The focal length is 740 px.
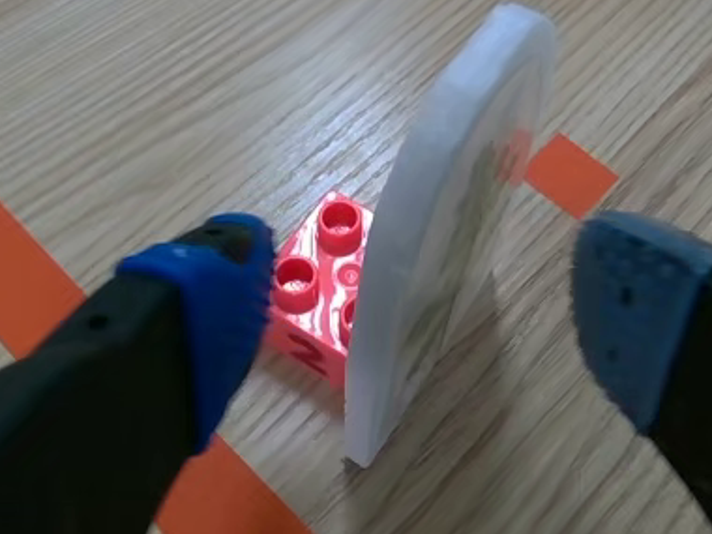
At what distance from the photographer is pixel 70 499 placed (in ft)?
0.269

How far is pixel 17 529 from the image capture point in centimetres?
7.4

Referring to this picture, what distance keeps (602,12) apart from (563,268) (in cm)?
9.3

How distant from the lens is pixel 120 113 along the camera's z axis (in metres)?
0.196

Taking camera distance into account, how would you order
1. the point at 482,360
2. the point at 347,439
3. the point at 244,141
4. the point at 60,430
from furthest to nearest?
the point at 244,141 → the point at 482,360 → the point at 347,439 → the point at 60,430

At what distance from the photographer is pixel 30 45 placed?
20.8 centimetres

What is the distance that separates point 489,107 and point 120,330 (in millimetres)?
51

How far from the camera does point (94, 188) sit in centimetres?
18.4

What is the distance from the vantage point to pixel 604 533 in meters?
0.146

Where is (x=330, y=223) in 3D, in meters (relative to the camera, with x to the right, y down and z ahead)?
(-0.005, -0.009, 0.157)

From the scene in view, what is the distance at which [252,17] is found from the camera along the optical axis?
214mm

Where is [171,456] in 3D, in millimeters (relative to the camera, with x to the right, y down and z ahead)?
(-26, 26, 106)

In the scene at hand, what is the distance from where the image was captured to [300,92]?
20.0cm

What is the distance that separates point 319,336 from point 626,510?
0.070 metres

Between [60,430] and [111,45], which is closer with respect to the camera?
[60,430]

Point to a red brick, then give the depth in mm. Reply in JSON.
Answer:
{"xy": [325, 285], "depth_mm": 149}

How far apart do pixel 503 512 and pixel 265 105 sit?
117mm

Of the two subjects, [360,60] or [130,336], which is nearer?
[130,336]
